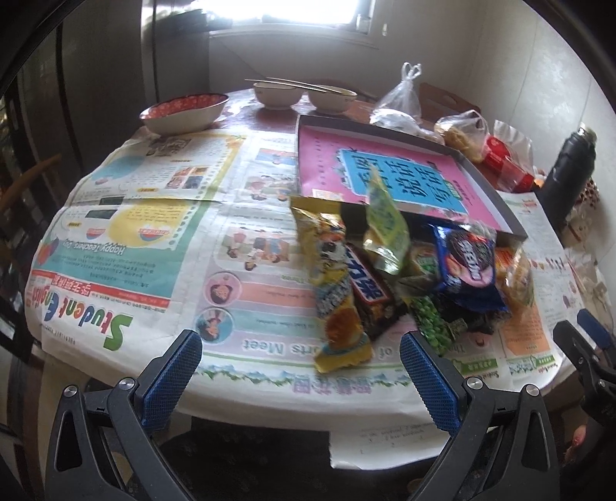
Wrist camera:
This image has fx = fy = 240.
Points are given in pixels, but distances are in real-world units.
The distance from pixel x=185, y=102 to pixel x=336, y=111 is 33.1 cm.
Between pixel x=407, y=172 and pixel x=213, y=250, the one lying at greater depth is pixel x=407, y=172.
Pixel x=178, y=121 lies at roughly 29.4 cm from the camera.
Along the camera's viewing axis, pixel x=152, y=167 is 26.0 cm out.
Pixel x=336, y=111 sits 45.2 cm from the camera.
